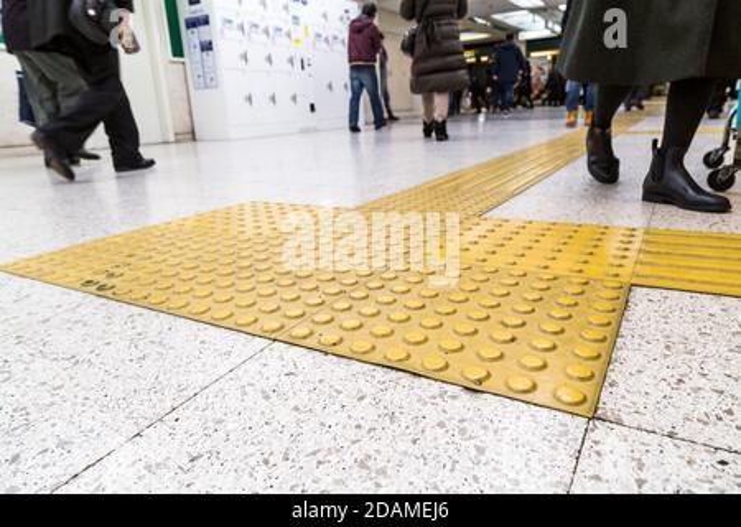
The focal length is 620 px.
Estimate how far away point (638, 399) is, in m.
0.927
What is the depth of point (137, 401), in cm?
97.7
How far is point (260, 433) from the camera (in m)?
0.898
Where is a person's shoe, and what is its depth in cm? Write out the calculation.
Location: (679, 183)
Opposite edges: (651, 163), (718, 213)
Apparent size = √((718 − 651)² + (213 − 163)²) = 84 px
True size ≈ 25.1 cm
Distance = focal length × true size / apparent size = 620 × 25.1 / 84 = 185.3 cm
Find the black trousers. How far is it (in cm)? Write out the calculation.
Location: (99, 112)
Opposite edges: (99, 55), (114, 165)
Apparent size = √((114 − 99)² + (165 − 55)²) = 111 px
True size ≈ 56.6 cm
Distance = focal length × true size / apparent size = 620 × 56.6 / 111 = 316.1 cm
